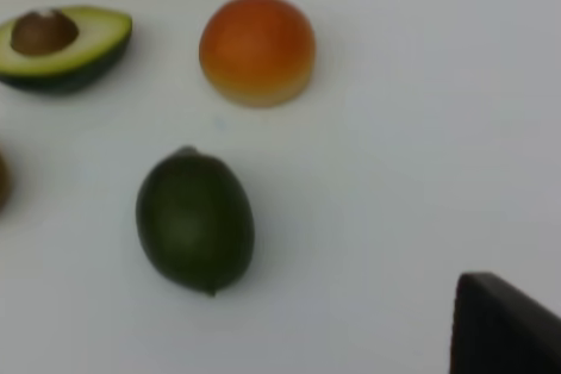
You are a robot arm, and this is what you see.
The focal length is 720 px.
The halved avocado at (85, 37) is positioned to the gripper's left.
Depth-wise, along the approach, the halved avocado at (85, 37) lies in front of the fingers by 306 mm.
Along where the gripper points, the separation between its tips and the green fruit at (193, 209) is 188 mm.
